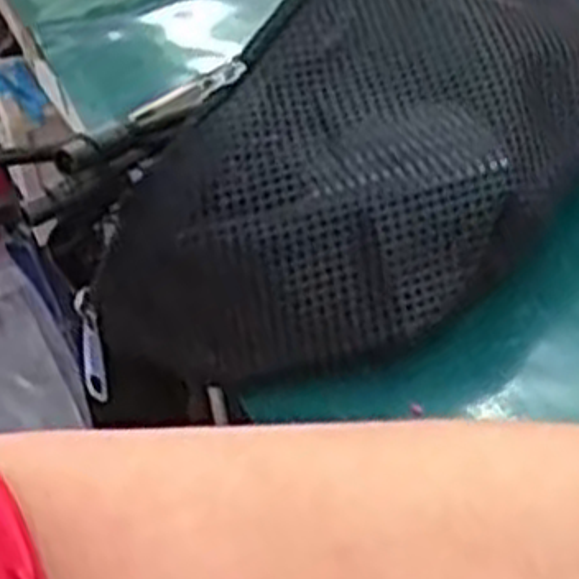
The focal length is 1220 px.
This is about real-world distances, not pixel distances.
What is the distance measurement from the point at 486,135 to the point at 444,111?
0.02 m

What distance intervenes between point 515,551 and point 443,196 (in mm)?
170

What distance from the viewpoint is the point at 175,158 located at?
1.280 ft

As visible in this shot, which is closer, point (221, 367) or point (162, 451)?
point (162, 451)

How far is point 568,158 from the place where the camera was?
0.43 meters

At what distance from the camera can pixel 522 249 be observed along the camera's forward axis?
42.2 cm

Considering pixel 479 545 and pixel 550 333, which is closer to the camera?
pixel 479 545

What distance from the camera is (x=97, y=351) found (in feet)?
1.44

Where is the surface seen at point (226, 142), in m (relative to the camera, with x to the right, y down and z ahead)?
(-0.020, -0.047, 0.392)

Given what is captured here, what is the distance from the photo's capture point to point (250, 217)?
0.39 m

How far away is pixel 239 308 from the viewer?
399mm

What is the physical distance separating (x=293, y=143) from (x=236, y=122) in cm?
2.1

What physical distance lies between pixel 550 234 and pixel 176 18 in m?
0.27

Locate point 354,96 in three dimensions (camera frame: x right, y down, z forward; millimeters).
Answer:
(22, -66, 419)

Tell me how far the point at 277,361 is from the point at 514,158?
4.15 inches

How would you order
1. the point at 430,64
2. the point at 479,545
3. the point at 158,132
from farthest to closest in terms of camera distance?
the point at 430,64, the point at 158,132, the point at 479,545

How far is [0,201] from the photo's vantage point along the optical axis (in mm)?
697

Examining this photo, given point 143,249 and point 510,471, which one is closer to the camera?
point 510,471

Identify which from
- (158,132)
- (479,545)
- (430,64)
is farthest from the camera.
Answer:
(430,64)

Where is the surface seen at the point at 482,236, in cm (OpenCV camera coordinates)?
(6.4, -1.8, 40.3)

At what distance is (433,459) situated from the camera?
0.27m

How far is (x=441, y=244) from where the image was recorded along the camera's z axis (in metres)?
0.40

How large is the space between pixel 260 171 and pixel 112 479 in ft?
0.52
